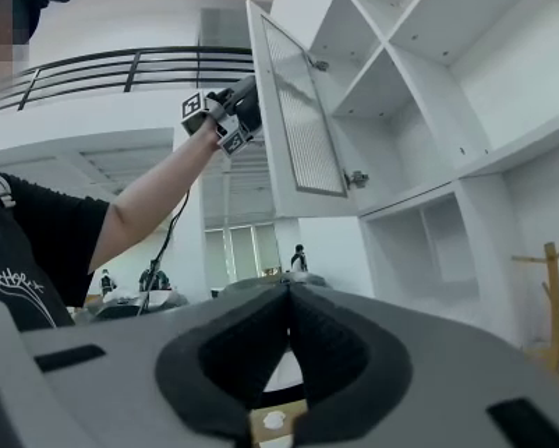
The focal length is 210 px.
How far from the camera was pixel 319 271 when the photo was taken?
1.450 meters

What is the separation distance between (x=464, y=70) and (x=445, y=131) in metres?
0.281

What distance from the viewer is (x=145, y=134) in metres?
1.614

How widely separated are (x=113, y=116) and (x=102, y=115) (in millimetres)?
130

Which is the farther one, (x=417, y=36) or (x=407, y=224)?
(x=407, y=224)

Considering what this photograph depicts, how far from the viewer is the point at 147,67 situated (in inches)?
72.25

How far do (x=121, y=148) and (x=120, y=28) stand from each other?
2.088 metres

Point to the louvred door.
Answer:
(297, 115)

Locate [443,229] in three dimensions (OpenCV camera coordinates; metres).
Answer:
(0.460, 0.033, 0.504)

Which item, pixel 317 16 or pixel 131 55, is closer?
pixel 317 16

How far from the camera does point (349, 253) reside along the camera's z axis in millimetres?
1060

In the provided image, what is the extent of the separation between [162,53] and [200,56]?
0.490 meters

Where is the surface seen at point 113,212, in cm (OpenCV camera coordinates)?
(-32.9, -1.0, 36.3)

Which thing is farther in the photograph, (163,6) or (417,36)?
(163,6)

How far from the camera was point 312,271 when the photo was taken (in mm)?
1569

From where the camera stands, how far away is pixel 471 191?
26.8 centimetres

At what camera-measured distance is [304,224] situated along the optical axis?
64.11 inches

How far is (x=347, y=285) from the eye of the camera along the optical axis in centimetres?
110.9
